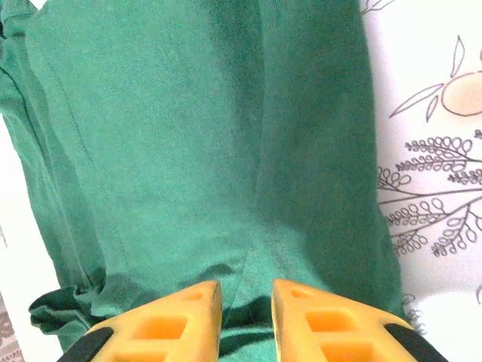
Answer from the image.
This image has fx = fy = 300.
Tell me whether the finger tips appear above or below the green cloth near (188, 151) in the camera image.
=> below
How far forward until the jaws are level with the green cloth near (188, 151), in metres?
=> 0.053
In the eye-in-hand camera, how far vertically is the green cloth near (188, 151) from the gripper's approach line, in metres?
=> up by 0.029
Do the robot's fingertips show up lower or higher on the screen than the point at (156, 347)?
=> higher
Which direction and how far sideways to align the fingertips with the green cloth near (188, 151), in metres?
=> left by 0.025
